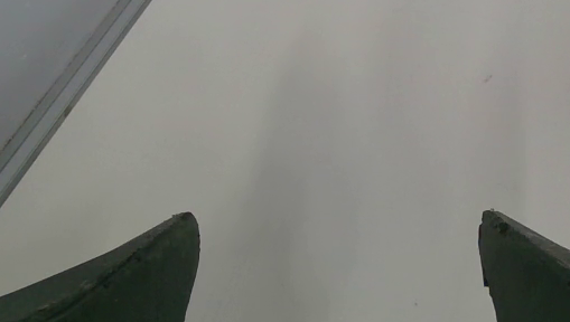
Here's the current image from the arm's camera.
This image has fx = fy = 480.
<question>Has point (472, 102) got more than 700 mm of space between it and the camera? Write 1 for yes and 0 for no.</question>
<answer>0</answer>
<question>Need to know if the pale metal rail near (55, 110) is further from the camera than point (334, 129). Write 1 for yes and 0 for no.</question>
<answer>1</answer>
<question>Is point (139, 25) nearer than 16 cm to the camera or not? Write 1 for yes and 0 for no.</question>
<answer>0</answer>
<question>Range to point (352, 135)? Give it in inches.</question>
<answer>Approximately 10.9 in</answer>
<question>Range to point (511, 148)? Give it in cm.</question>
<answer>Approximately 25.7 cm</answer>
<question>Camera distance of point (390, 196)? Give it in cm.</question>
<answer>Approximately 25.1 cm</answer>
